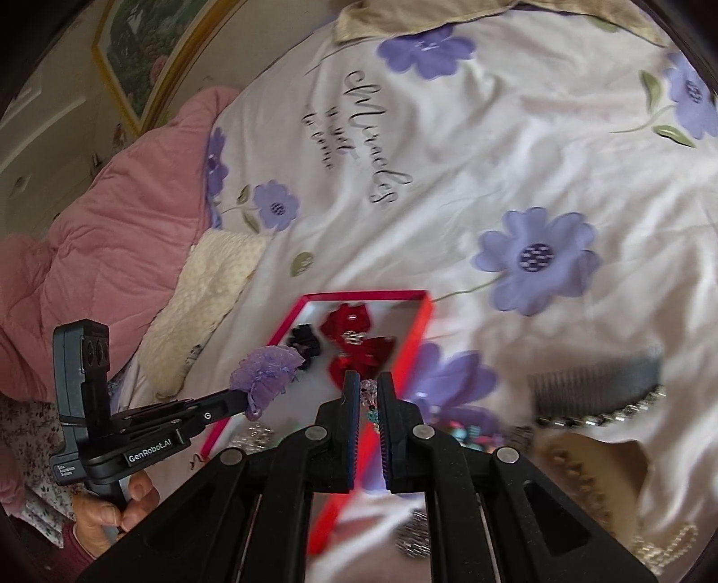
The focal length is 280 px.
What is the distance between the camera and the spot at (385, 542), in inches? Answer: 6.4in
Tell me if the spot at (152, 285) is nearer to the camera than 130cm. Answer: yep
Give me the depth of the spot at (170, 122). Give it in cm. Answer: 51.2cm
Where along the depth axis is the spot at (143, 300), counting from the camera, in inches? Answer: 20.7in
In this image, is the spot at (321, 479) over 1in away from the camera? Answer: yep
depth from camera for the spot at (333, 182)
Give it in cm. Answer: 48.0cm
